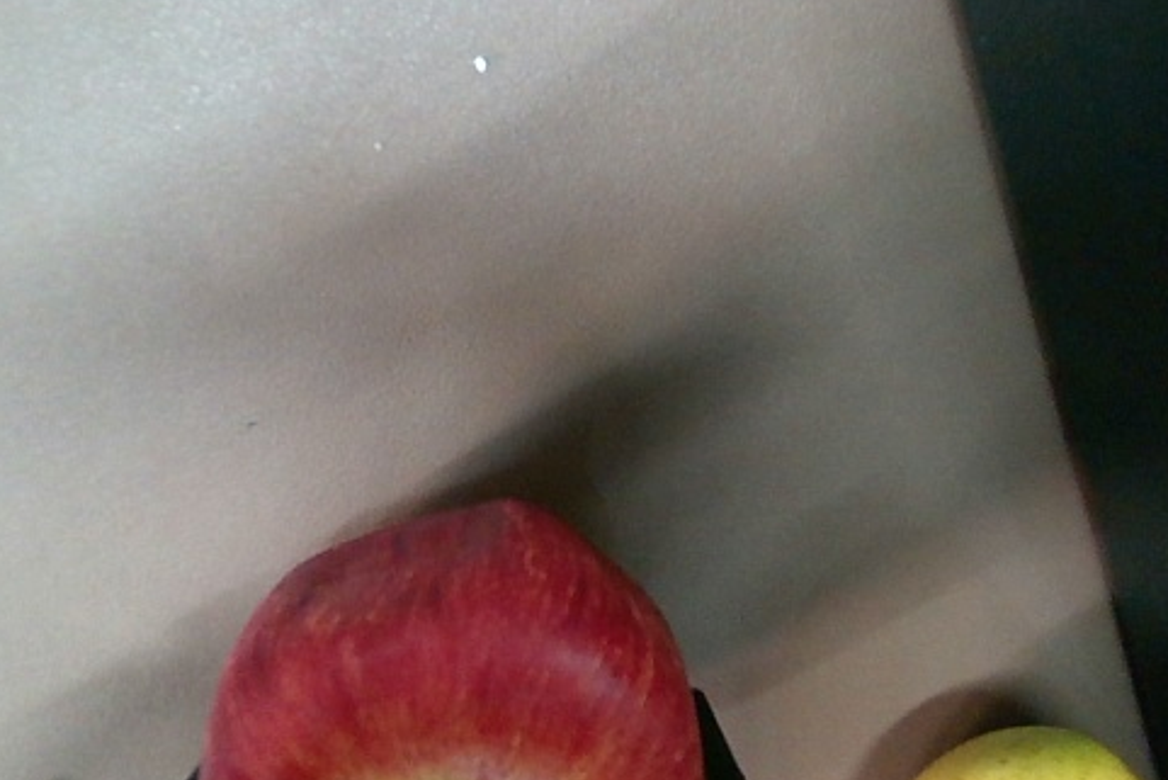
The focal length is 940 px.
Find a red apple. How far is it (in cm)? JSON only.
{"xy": [450, 756], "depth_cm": 10.6}
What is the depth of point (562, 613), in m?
0.112
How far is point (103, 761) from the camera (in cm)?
16.4
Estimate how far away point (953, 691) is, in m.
0.183
